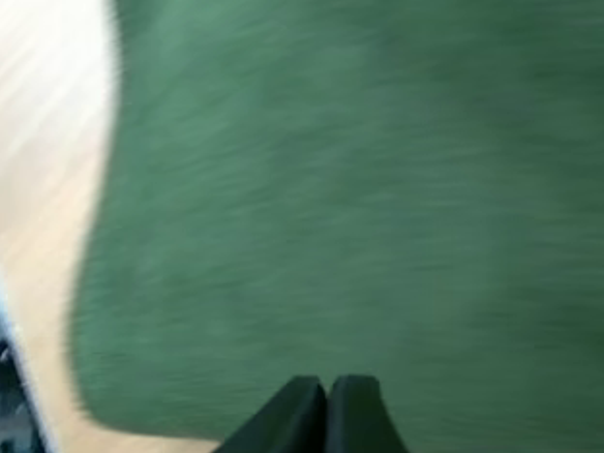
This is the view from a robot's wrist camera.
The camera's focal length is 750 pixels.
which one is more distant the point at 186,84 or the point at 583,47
I think the point at 186,84.
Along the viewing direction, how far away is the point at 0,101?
The point at 0,101 sits about 12.0 inches away.
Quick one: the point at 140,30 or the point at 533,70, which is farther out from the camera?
That's the point at 140,30.
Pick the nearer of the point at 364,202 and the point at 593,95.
The point at 593,95 is nearer the lens.
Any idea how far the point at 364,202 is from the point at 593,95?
~2.5 inches
